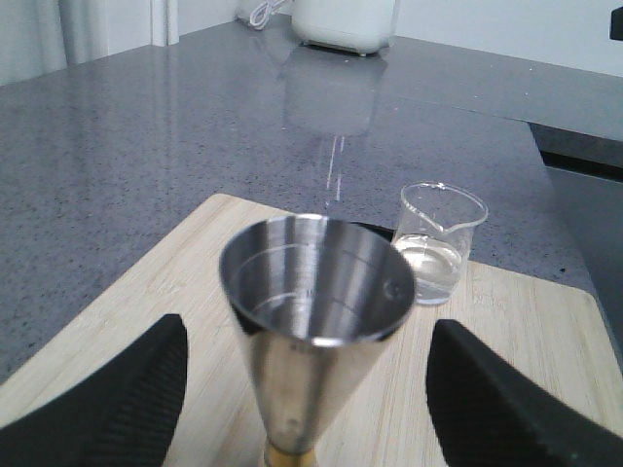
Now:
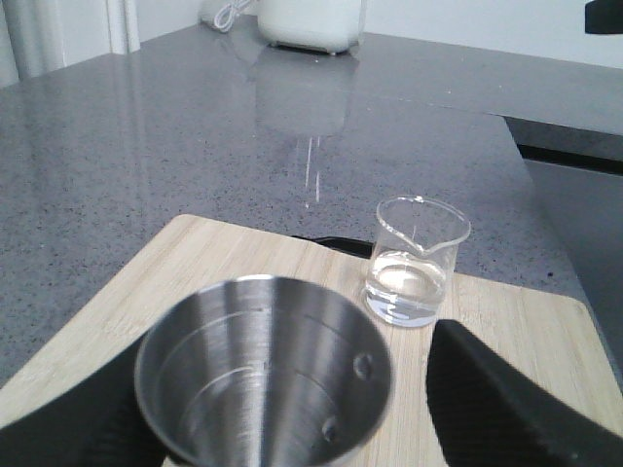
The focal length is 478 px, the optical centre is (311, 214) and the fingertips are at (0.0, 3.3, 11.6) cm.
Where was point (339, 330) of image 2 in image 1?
[370, 262]
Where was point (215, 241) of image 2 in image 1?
[248, 219]
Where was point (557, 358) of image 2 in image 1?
[563, 341]
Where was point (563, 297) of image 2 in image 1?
[573, 289]
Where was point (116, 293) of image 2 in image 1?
[159, 257]
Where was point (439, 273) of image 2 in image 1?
[455, 257]
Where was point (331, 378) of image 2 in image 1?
[362, 303]
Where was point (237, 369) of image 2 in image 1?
[287, 293]
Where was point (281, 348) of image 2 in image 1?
[322, 280]
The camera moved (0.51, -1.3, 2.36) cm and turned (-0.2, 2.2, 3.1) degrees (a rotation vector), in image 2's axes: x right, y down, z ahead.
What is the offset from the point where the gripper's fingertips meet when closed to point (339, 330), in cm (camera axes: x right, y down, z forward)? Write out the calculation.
Match in image 1: (370, 262)
Lens distortion: small
Without the rotation = (370, 262) rotated by (0.2, -2.2, -3.1) degrees = (354, 257)
Disparity in y = 257 − 330 = -73 px
Pixels from centre = 257 − 214 = 43 px
Depth = (focal length × move down − pixels from centre × move ahead) ÷ disparity = (478 × (-1.3) − 43 × 2.36) ÷ (-73) = (-621.4 − 101.48) ÷ (-73) = -722.88 ÷ (-73) = 9.9 cm
Right of the camera = (x − centre x) × depth ÷ focal length = (339 − 311) × 9.9 ÷ 478 = 0.6 cm
Down from the camera = (y − centre y) × depth ÷ focal length = (330 − 214) × 9.9 ÷ 478 = 2.4 cm
Offset = (right, down, depth) − fingertips = (0.6, 2.4, 9.9) − (0.0, 3.3, 11.6) = (0.6, -0.9, -1.7) cm
Between the fingers? maybe
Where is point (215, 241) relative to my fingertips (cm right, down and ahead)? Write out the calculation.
Match in image 1: (248, 219)
Lens distortion: small
Without the rotation = (248, 219) rotated by (0.2, -2.2, -3.1) degrees = (230, 221)
Disparity in y = 221 − 241 = -20 px
Pixels from centre = 221 − 214 = 7 px
Depth = (focal length × move down − pixels from centre × move ahead) ÷ disparity = (478 × (-1.3) − 7 × 2.36) ÷ (-20) = (-621.4 − 16.52) ÷ (-20) = -637.92 ÷ (-20) = 31.9 cm
Right of the camera = (x − centre x) × depth ÷ focal length = (215 − 311) × 31.9 ÷ 478 = -6.4 cm
Down from the camera = (y − centre y) × depth ÷ focal length = (241 − 214) × 31.9 ÷ 478 = 1.8 cm
Offset = (right, down, depth) − fingertips = (-6.4, 1.8, 31.9) − (0.0, 3.3, 11.6) = (-6.4, -1.5, 20.3) cm
Between the fingers? no
